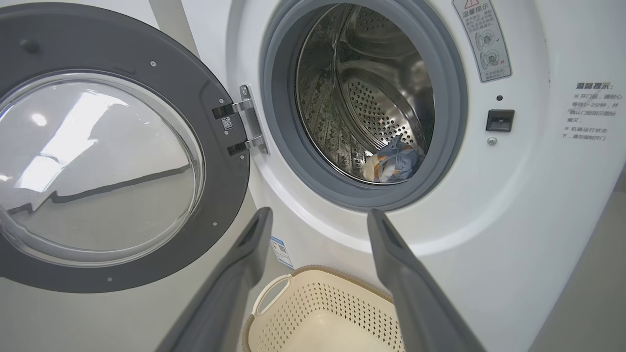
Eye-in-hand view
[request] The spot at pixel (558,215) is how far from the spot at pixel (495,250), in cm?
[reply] 7.7
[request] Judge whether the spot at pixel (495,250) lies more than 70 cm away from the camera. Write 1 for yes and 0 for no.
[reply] 0
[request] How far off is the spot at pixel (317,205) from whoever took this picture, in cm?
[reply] 48.5
